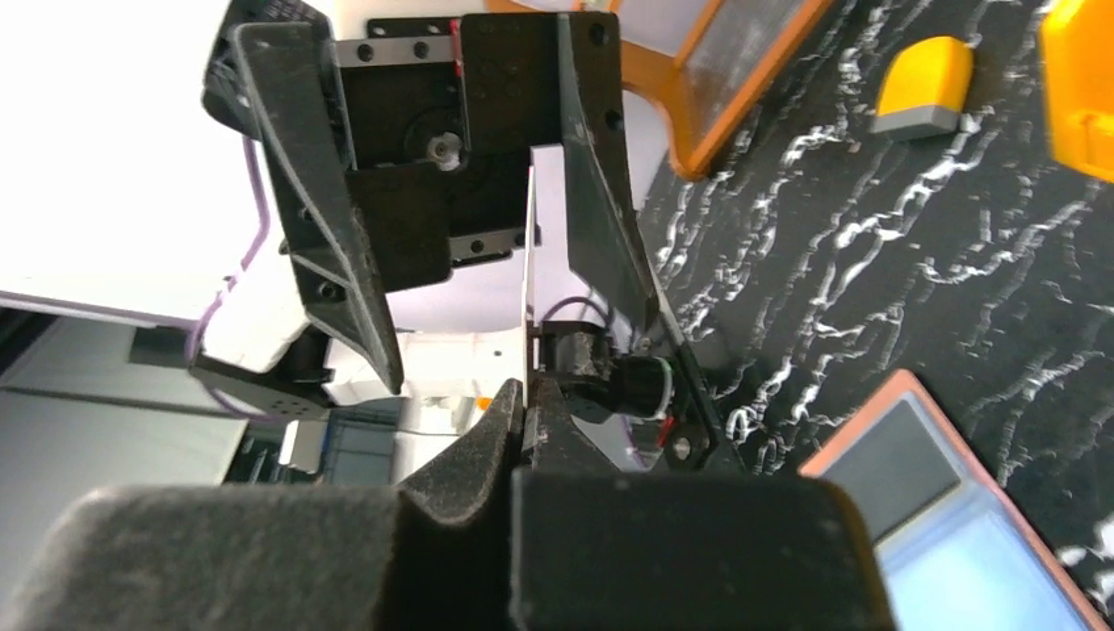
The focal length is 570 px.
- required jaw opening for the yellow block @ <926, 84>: 0.046m
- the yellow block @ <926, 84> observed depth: 0.319m
